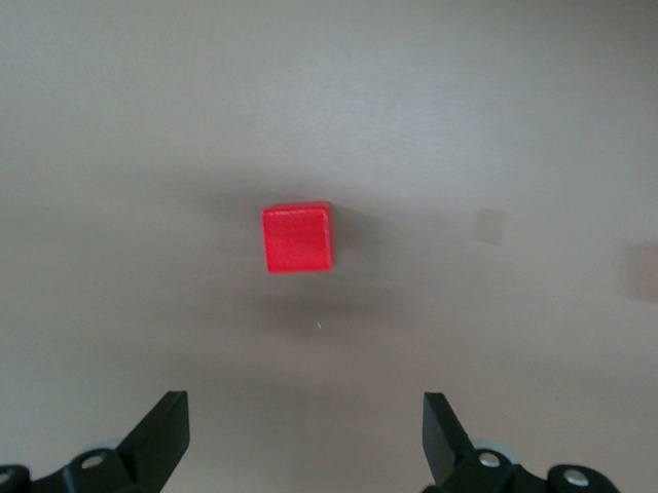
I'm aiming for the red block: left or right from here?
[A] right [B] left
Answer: B
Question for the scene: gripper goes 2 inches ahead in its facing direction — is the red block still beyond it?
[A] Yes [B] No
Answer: A
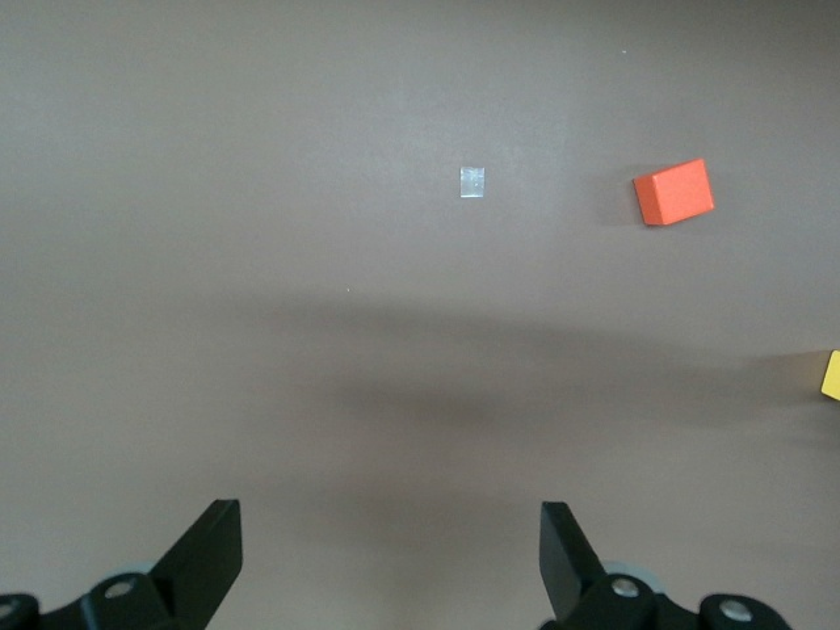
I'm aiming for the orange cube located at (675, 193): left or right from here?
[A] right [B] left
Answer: A
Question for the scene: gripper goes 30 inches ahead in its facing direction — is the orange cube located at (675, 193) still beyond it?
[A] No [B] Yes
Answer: A
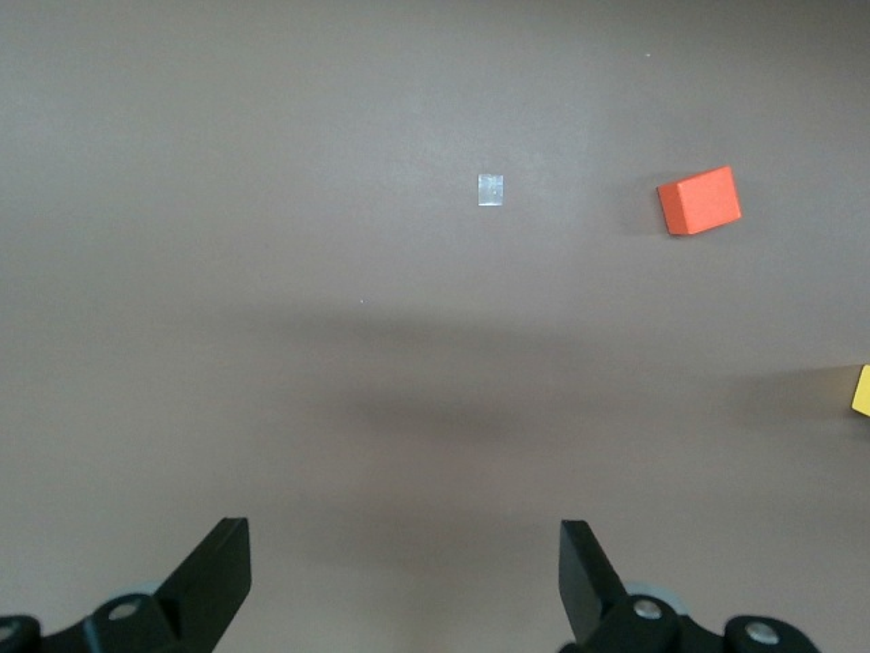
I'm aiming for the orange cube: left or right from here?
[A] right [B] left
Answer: A
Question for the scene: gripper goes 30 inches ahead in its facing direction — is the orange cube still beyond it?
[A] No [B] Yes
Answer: A
